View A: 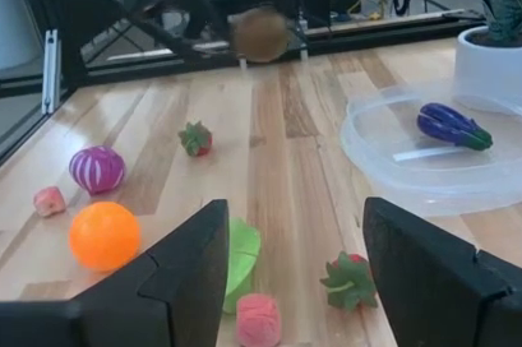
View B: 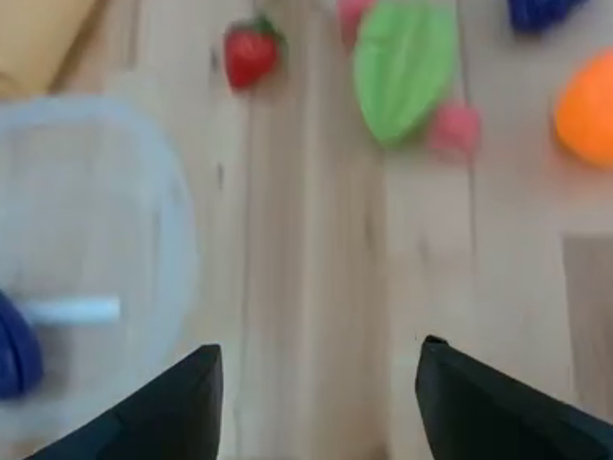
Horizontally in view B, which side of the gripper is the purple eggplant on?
left
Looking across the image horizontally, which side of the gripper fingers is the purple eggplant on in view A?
right
